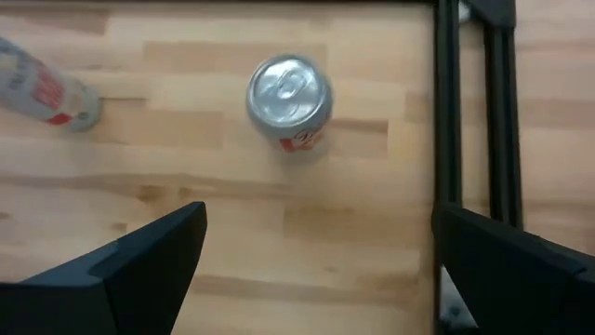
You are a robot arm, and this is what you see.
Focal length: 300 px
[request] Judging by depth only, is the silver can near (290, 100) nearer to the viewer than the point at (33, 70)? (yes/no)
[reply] Yes.
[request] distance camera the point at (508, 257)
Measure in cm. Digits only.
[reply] 7.3
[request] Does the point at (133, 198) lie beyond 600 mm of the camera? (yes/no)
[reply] No.
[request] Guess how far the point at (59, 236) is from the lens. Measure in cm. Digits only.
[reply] 32.8
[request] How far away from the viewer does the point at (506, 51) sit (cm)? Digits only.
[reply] 32.3
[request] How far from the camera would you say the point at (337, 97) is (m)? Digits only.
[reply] 0.340
